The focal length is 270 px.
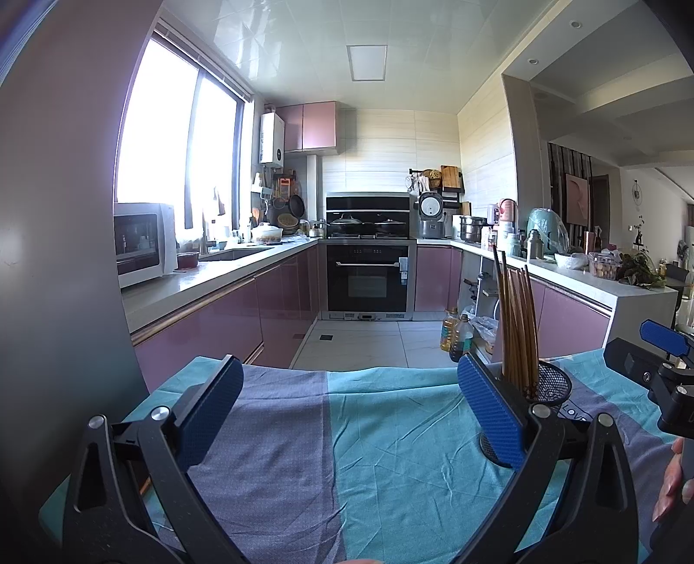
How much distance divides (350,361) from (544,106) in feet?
10.112

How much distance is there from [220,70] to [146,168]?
1029 mm

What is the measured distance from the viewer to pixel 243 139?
2050mm

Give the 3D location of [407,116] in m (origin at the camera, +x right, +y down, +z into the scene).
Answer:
(0.639, -1.849, 2.570)

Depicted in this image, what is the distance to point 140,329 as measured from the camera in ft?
1.449

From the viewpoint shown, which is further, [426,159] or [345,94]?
[426,159]

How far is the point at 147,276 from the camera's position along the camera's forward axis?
0.652 m

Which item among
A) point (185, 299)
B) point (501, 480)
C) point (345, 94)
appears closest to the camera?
point (501, 480)

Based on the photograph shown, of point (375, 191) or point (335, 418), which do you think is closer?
point (335, 418)

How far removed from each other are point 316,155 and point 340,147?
28.4 centimetres

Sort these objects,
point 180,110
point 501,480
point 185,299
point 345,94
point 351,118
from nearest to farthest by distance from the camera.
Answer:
point 501,480, point 185,299, point 180,110, point 345,94, point 351,118

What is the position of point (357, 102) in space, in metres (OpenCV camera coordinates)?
(0.072, -1.905, 2.408)

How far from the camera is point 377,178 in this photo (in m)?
2.756

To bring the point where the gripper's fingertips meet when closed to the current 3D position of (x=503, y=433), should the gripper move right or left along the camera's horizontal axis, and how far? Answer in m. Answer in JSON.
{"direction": "right", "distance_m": 0.050}

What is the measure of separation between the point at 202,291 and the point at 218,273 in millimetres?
136

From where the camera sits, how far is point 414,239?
7.822ft

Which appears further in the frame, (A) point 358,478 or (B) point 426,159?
(B) point 426,159

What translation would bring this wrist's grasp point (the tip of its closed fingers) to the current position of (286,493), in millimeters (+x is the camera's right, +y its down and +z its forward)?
(-62, 169, 61)

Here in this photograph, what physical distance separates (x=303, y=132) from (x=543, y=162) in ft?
7.424

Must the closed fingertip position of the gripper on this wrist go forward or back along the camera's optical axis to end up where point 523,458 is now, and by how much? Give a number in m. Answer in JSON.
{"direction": "back", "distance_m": 0.079}

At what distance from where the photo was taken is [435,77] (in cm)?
173.6

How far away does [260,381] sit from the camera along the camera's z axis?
0.387 m

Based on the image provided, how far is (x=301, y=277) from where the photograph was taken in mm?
1906

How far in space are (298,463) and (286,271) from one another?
137.5 centimetres

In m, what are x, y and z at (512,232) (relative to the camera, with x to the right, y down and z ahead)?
(1.143, -0.341, 1.620)

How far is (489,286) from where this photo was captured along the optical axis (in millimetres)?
1641

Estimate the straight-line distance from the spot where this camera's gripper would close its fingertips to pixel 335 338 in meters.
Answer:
2.099
